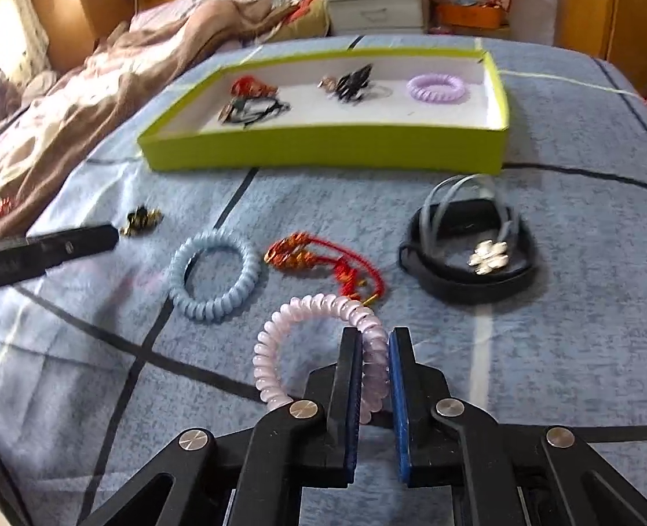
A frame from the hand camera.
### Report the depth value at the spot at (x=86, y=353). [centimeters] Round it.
Approx. 17 cm

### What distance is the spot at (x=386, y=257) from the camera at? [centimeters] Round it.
Approx. 17 cm

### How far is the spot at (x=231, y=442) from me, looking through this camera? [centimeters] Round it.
Approx. 7 cm

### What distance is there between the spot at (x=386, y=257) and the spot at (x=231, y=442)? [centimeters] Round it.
Approx. 12 cm

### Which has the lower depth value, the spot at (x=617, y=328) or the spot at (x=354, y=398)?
The spot at (x=354, y=398)

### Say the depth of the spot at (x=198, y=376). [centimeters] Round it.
Approx. 15 cm

